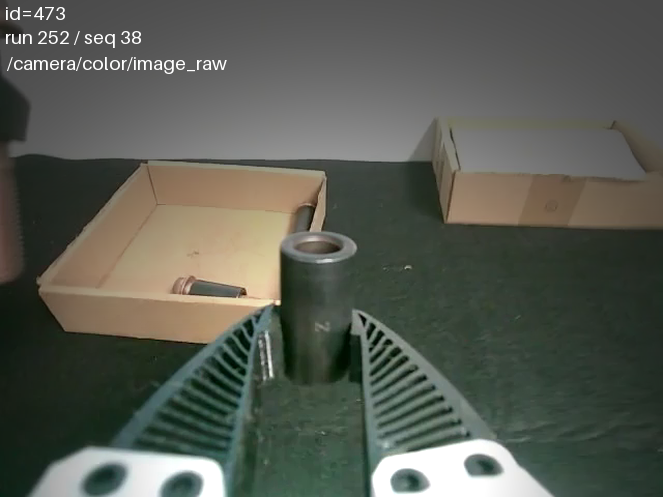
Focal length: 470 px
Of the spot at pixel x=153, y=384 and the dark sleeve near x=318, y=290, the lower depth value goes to the dark sleeve near x=318, y=290.
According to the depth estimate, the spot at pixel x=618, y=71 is 44.7 cm from the camera.
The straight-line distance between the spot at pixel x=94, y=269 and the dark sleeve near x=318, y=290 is 27.2 cm.
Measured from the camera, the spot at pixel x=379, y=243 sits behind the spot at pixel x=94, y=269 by 5.6 cm.
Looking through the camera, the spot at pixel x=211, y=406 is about 9.1 cm away.
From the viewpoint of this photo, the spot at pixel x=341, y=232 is 39.4 cm away.
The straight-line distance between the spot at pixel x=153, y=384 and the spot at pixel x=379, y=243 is 19.6 cm.
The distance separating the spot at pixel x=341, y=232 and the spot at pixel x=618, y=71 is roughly 31.1 cm.
